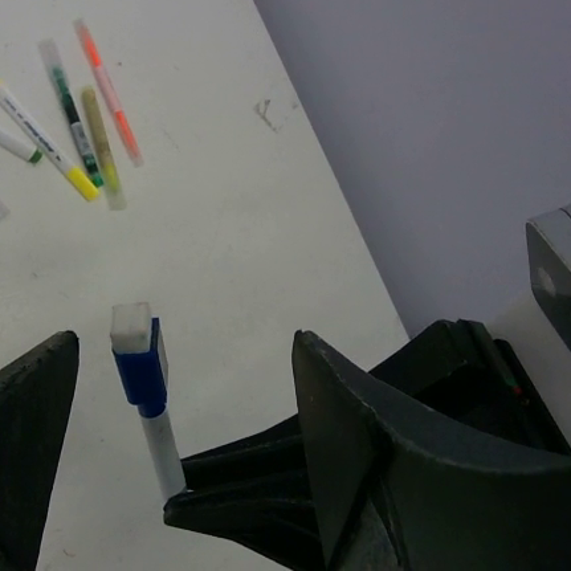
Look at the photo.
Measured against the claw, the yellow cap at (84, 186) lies left.
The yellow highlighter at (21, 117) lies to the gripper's left.
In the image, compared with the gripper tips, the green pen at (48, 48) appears higher.
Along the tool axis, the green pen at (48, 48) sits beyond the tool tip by 37.0 cm.
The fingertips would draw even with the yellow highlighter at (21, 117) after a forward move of 28.3 cm.
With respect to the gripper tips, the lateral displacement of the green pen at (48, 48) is 14.4 cm to the left.
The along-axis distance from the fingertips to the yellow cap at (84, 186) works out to 25.5 cm.
